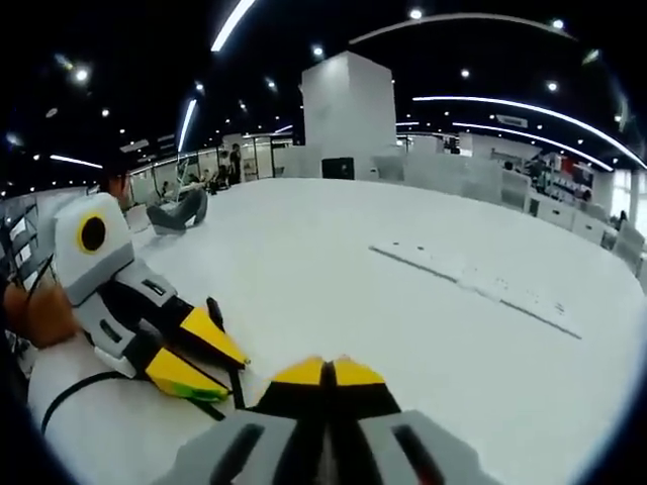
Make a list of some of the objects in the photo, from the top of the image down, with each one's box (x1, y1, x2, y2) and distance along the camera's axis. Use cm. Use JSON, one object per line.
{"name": "gray chair", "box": [372, 156, 404, 183], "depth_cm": 219.5}
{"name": "black monitor", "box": [321, 158, 355, 180], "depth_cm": 243.1}
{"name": "gray chair", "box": [147, 189, 208, 234], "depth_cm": 46.6}

